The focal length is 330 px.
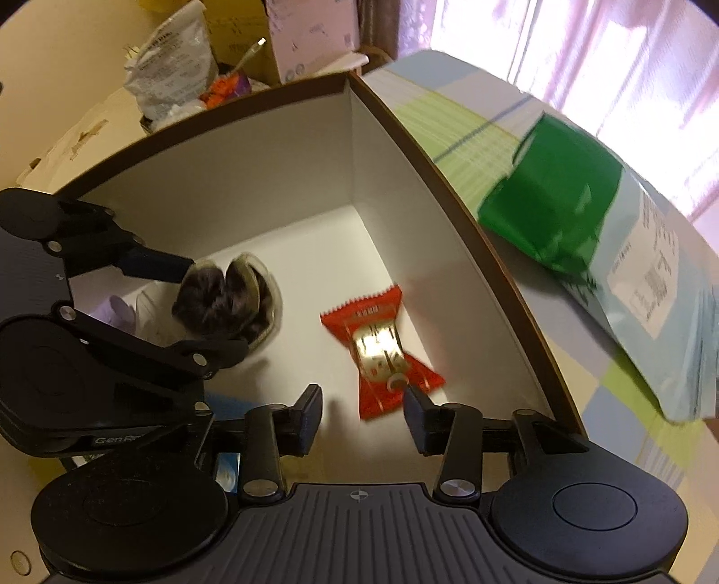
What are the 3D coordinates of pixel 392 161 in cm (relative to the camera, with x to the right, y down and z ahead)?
(1.5, -6.8, 14.0)

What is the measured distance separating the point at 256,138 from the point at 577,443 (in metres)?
0.197

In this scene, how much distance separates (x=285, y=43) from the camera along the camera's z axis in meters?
0.688

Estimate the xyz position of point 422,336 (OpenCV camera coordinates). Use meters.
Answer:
(0.038, 0.015, 0.197)

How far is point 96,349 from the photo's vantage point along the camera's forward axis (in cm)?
9.5

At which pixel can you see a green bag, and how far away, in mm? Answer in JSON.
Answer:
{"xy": [557, 202], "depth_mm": 173}

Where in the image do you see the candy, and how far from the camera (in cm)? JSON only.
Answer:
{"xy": [382, 351], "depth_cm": 18.5}

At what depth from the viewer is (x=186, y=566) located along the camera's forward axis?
1.37 inches

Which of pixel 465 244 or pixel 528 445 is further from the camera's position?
pixel 465 244

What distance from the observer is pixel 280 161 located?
187mm

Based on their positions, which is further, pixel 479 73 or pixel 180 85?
pixel 180 85

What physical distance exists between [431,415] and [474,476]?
37 millimetres

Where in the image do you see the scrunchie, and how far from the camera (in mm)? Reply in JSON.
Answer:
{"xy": [225, 299], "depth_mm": 190}

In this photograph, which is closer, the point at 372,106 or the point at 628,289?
the point at 372,106

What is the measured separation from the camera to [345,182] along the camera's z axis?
0.221 m

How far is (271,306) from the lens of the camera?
0.689 feet

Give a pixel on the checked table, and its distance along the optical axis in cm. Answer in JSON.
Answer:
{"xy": [454, 121], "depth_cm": 28.7}

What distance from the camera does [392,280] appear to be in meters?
0.221

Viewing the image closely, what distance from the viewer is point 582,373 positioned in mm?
198

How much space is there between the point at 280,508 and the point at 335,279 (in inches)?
7.24

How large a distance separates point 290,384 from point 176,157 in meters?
0.151
